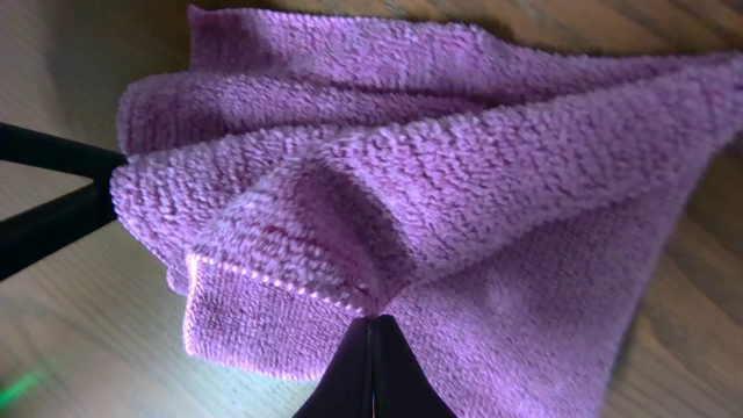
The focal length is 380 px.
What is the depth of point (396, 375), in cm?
6.4
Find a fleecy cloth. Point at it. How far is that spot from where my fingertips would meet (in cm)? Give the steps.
Where the fingertips would meet: pixel (367, 345), depth ≈ 9.5 cm
Fleecy cloth: pixel (432, 174), depth ≈ 10.4 cm
Forward = object depth − fingertip depth = 10.4 − 9.5 = 0.9 cm
Right of the fingertips ≈ 1.8 cm
Down from the fingertips ≈ -4.4 cm
Straight-line distance = √(forward² + right² + down²) = √(0.9² + 1.8² + (-4.4)²) = 4.8 cm
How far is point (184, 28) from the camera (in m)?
0.144
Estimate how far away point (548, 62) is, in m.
0.109
